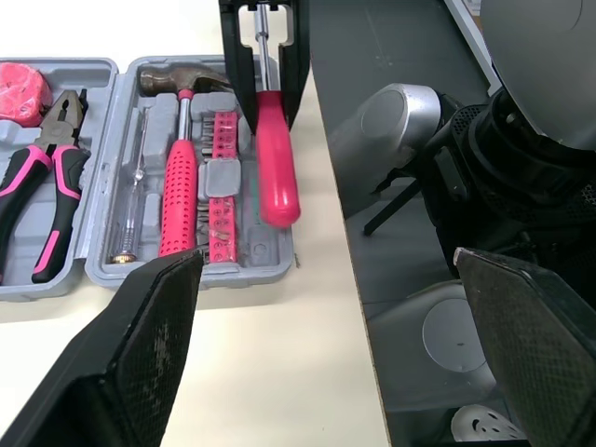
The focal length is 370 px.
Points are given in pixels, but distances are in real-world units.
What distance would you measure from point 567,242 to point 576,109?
0.132 metres

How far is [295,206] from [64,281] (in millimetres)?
135

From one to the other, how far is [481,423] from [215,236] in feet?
2.648

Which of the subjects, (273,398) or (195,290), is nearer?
(195,290)

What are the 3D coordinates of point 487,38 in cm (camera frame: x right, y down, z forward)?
(12.1, -12.1, 23.6)

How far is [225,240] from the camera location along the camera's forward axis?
0.218 meters

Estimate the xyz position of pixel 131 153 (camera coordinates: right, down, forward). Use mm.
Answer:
(-117, -48, 249)

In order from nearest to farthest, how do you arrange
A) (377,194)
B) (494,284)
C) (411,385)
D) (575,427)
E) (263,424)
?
(575,427) < (494,284) < (263,424) < (411,385) < (377,194)

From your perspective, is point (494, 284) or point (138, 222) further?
point (138, 222)

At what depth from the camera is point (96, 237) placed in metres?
0.209

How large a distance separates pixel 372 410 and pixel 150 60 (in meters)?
0.296

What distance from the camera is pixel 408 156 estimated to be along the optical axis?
38.3cm

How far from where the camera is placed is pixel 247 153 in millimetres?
259

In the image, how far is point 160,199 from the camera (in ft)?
0.781

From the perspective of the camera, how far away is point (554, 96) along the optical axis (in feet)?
0.673

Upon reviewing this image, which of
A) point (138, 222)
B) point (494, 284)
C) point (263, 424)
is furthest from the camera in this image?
point (138, 222)

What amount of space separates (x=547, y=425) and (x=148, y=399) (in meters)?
0.072

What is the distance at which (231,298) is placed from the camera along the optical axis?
0.222 m

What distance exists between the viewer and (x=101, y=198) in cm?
22.3

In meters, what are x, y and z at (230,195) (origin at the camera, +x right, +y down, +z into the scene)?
(-0.045, -0.018, 0.232)

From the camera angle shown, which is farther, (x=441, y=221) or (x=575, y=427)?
(x=441, y=221)

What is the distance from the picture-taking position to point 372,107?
0.404m

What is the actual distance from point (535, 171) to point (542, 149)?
1.7 centimetres
